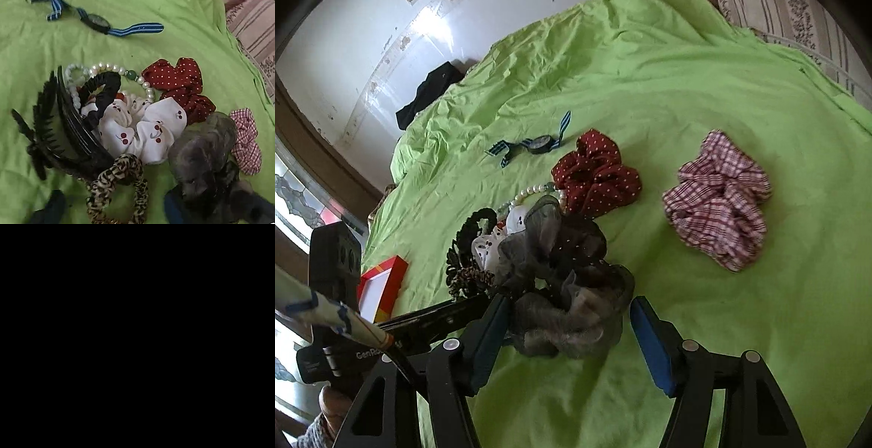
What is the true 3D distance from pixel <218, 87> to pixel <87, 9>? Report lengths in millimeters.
266

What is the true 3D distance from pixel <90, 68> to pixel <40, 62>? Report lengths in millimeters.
54

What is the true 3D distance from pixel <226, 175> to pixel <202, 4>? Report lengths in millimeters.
465

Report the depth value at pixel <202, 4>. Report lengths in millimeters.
416

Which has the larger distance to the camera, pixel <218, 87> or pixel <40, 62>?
pixel <218, 87>

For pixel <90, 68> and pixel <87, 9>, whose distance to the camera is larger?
pixel <87, 9>

